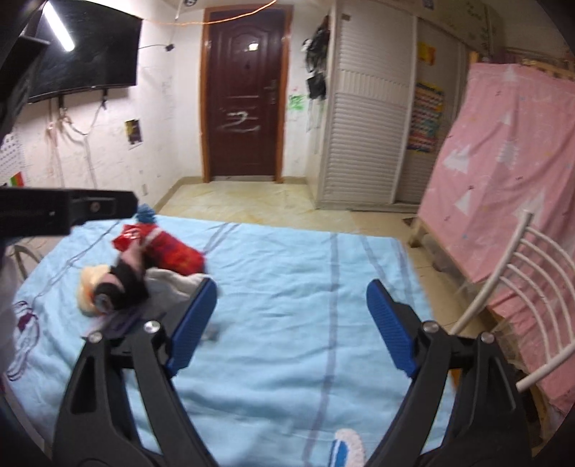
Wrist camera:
depth of the light blue cloth at (288, 323)
Options: 0.9 ft | 1.4 ft | 0.6 ft
Answer:
0.6 ft
camera to the point at (353, 168) longer than camera to the point at (331, 251)?
Options: No | Yes
Answer:
Yes
Compare the depth of the point at (162, 265) and the point at (268, 109); which is closer to the camera?
Options: the point at (162, 265) | the point at (268, 109)
Answer:
the point at (162, 265)
depth of the point at (173, 53)
Options: 10.5 ft | 4.9 ft | 22.7 ft
Answer:
4.9 ft
I'd like the distance from the camera to the point at (419, 112).
Options: 16.4 ft | 9.2 ft | 5.2 ft
Answer:
5.2 ft
